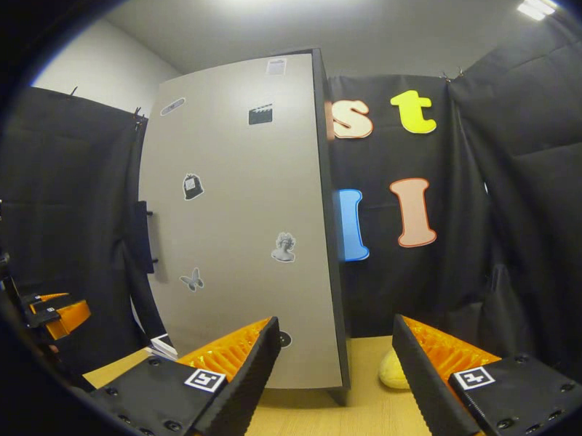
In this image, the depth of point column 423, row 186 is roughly 77.0 cm.
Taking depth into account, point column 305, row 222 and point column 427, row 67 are 112.4 cm apart.
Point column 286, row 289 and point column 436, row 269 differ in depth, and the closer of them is point column 286, row 289.
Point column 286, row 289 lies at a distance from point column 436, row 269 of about 70.5 cm.
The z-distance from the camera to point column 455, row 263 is 71.6 cm.
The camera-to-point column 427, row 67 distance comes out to 76.2 cm.
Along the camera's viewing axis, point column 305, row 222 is 34.5 cm out.
